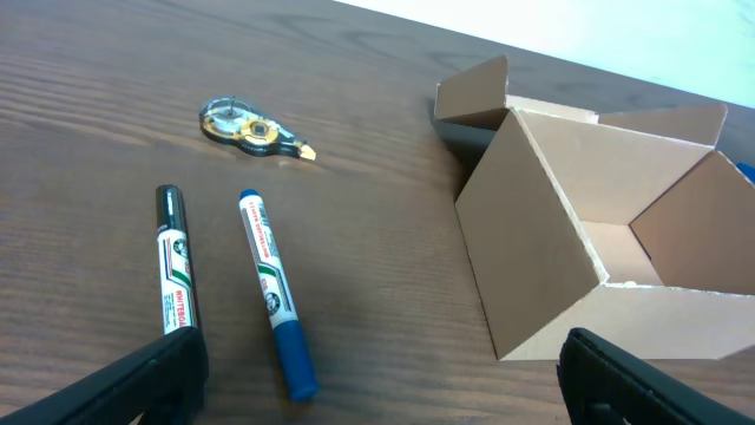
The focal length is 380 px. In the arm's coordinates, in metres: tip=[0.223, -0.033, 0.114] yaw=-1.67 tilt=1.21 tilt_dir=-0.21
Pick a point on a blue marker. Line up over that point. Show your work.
Blue marker: at (276, 293)
Going straight down, the gripper lands: below the picture
Error right in the picture ≈ -0.029 m
Error up in the picture ≈ 0.072 m
Picture right, in the arm's axes = (cos(yaw), sin(yaw)) = (cos(-1.67), sin(-1.67)) = (-0.099, -0.995)
Picture up, in the arm's axes = (-sin(yaw), cos(yaw)) = (0.995, -0.099)
Move = error right × picture right + error up × picture up = -0.029 × (-0.099, -0.995) + 0.072 × (0.995, -0.099) = (0.075, 0.022) m
New position = tip + move = (0.223, -0.033) + (0.075, 0.022) = (0.298, -0.011) m
Length of the move = √(0.075² + 0.022²) = 0.078 m
Lined up already (within 0.02 m)? 0.078 ≥ 0.02, so no
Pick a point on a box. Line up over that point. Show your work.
Box: at (606, 202)
Going straight down, the gripper lands: below the picture
Error right in the picture ≈ 0.229 m
Error up in the picture ≈ 0.191 m
Picture right, in the arm's axes = (cos(yaw), sin(yaw)) = (cos(-1.67), sin(-1.67)) = (-0.099, -0.995)
Picture up, in the arm's axes = (-sin(yaw), cos(yaw)) = (0.995, -0.099)
Move = error right × picture right + error up × picture up = 0.229 × (-0.099, -0.995) + 0.191 × (0.995, -0.099) = (0.167, -0.247) m
New position = tip + move = (0.223, -0.033) + (0.167, -0.247) = (0.390, -0.280) m
Length of the move = √(0.167² + (-0.247)²) = 0.298 m
Lined up already (within 0.02 m)? 0.298 ≥ 0.02, so no
